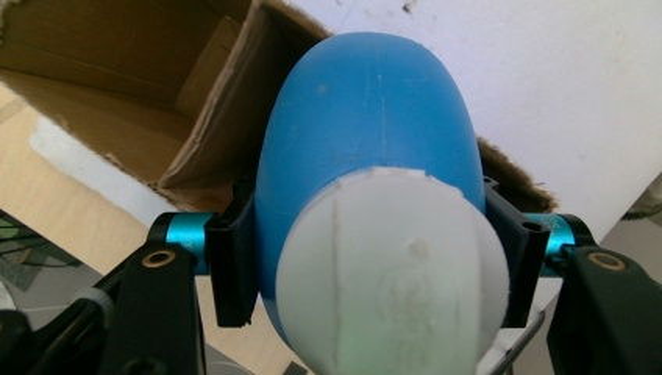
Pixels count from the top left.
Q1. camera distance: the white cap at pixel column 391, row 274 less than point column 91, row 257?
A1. yes

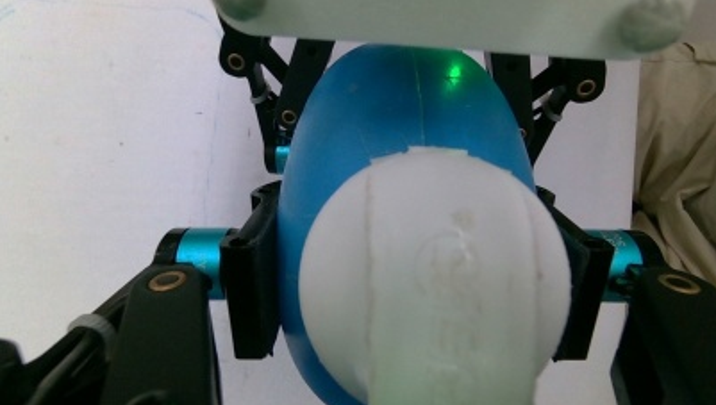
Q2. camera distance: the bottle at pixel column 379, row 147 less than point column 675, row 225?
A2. yes

